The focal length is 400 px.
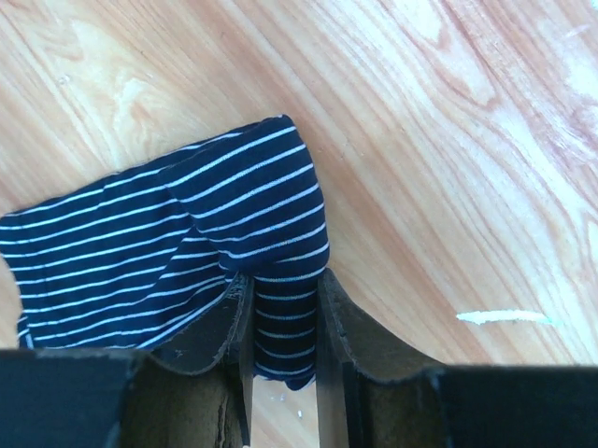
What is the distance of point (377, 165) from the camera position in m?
0.139

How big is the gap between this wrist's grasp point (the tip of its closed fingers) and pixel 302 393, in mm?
64

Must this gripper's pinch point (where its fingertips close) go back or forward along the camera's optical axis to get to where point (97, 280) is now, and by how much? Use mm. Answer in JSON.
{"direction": "forward", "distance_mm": 25}

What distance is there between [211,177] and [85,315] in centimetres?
9.9

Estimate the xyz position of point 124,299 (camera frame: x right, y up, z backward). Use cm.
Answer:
(-7.6, -3.3, -17.3)

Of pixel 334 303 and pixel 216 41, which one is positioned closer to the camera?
pixel 334 303

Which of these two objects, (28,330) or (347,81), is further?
(28,330)

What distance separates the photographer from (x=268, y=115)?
0.465ft

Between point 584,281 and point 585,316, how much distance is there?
14mm

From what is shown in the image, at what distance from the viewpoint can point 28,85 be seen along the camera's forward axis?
0.161 m

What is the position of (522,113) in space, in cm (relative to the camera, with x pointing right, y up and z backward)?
(6.8, 3.4, -12.3)

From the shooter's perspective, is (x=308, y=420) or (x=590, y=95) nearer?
(x=590, y=95)

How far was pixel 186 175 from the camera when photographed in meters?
0.137

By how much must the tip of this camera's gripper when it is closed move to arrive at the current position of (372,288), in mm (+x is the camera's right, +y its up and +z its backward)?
(32, -6, -5)

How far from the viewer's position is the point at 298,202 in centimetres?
13.3

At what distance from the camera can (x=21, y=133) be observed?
17.0 cm

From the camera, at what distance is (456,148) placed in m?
0.131

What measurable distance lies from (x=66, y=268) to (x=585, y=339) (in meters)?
0.206

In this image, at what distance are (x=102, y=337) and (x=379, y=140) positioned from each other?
14.9 centimetres

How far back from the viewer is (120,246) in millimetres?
167

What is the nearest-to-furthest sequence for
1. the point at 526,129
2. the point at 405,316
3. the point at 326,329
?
the point at 326,329
the point at 526,129
the point at 405,316

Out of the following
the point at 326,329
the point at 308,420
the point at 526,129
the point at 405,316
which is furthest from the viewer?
the point at 308,420

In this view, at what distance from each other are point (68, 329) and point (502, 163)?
0.632 ft

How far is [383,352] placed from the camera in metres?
0.076

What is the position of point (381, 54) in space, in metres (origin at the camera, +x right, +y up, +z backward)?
(0.026, 0.053, -0.127)

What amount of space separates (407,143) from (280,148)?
0.042 meters

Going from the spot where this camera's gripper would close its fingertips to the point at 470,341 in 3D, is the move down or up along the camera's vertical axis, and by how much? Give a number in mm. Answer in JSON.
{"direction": "down", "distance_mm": 25}
